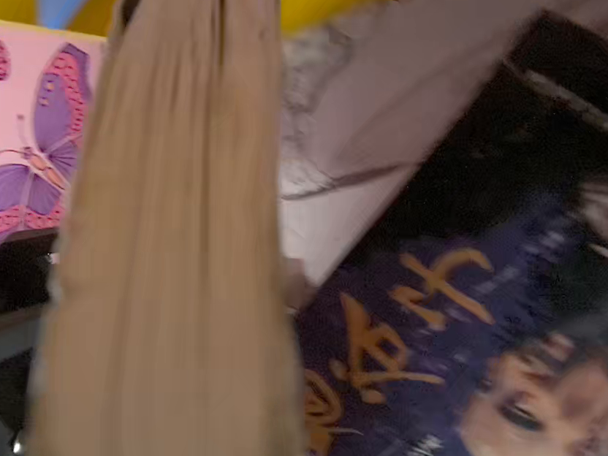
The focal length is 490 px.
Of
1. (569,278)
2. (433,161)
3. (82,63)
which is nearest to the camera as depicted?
(569,278)

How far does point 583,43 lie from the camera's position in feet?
0.598

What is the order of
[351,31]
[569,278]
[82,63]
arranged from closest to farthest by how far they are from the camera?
[569,278], [351,31], [82,63]

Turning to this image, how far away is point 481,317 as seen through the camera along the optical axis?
0.635ft

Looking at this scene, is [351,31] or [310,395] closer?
[310,395]

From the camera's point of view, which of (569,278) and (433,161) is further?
(433,161)

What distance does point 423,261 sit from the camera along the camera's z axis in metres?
0.206

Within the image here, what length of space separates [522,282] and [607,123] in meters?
0.049

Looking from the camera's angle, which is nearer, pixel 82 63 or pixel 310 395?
pixel 310 395

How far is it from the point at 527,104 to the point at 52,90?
626 mm

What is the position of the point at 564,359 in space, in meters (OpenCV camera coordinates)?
(0.078, 0.040, 0.178)

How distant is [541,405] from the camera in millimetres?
182

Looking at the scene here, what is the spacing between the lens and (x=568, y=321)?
7.02 inches

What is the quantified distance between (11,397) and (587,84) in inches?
8.24

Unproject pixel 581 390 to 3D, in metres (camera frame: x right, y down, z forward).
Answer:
(0.082, 0.048, 0.175)

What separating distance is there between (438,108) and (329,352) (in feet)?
0.372

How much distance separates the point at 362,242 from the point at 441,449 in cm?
8.1

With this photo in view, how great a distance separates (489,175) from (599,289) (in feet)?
0.153

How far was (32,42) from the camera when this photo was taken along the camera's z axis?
0.615 metres

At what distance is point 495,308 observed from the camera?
19.1 centimetres

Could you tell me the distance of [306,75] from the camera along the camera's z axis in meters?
0.319

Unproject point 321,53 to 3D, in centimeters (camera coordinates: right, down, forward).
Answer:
(0.6, -9.3, 31.0)

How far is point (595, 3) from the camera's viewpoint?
0.676 feet
